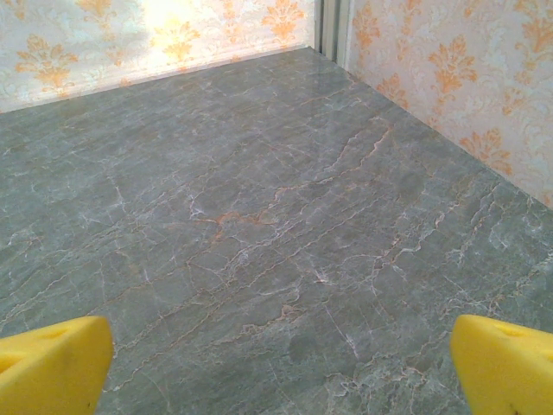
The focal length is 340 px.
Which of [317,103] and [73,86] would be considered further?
[73,86]

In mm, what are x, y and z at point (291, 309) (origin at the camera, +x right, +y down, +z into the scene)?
(6, 57, 185)

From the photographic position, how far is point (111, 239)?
0.226m

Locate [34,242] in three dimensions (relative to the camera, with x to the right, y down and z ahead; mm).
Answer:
(-167, 26, 227)

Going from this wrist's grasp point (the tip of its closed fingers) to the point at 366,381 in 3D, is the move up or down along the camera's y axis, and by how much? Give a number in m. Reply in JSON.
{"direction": "down", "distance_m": 0.048}

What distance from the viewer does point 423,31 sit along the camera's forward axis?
34.0 centimetres

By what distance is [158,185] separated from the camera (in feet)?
0.869

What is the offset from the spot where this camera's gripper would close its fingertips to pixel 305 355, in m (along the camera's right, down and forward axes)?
(0.012, 0.040, 0.073)

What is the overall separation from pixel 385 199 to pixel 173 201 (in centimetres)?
15.6

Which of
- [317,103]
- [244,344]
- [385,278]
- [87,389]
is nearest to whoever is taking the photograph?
[87,389]

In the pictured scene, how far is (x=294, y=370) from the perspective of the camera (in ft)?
0.530

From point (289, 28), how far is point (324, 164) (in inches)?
10.75

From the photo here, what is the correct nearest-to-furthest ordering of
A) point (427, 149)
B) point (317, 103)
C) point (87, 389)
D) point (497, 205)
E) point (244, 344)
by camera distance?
point (87, 389) < point (244, 344) < point (497, 205) < point (427, 149) < point (317, 103)

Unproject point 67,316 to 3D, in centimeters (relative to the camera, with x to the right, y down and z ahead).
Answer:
(-11.9, 6.2, 18.7)

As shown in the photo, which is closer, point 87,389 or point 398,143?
point 87,389

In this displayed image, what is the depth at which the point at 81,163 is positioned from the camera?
0.950 ft

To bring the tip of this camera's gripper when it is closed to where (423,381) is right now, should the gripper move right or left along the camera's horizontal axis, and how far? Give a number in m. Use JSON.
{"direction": "right", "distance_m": 0.066}

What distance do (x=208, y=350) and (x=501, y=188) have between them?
0.229 m

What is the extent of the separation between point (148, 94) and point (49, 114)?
0.103m

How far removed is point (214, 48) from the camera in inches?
16.91

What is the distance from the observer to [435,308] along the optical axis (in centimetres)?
18.1

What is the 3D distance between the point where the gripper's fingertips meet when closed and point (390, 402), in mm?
92

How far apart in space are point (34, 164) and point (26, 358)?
0.286m

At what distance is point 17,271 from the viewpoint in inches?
8.27

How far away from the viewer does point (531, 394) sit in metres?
0.065

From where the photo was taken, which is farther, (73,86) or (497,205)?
(73,86)

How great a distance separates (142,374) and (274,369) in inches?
2.54
